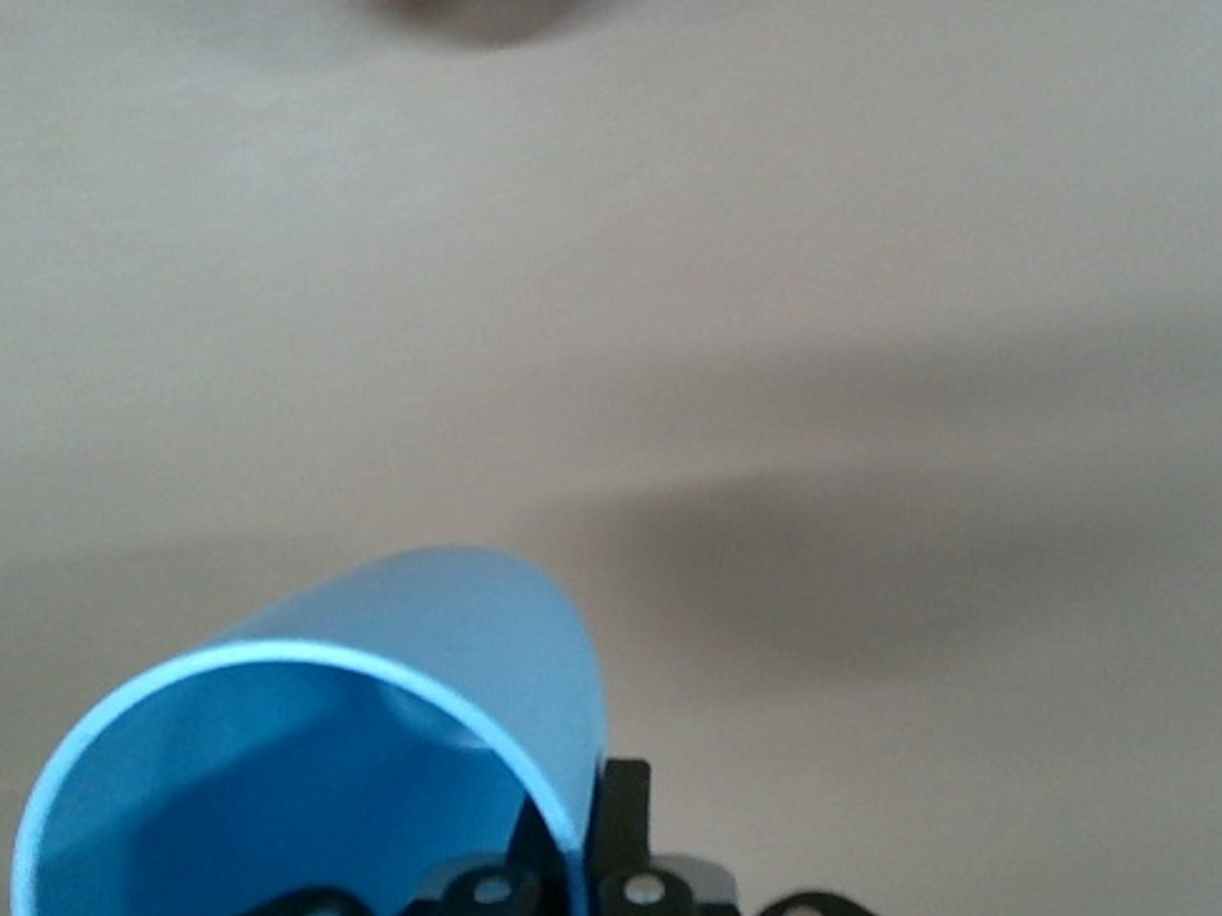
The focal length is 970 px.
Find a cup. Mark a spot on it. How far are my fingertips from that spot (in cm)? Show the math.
Where the fingertips would meet: at (597, 819), depth ~ 16.4 cm
Cup: at (362, 736), depth ~ 22.2 cm
Ahead = object depth - fingertip depth = 22.2 - 16.4 = 5.8 cm
Right of the fingertips ~ -5.8 cm
Down from the fingertips ~ 0.2 cm
Total distance = sqrt(ahead**2 + right**2 + down**2) = sqrt(5.8**2 + (-5.8)**2 + 0.2**2) = 8.2 cm
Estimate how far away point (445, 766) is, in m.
0.232
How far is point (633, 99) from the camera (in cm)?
32.2
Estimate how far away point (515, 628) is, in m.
0.164
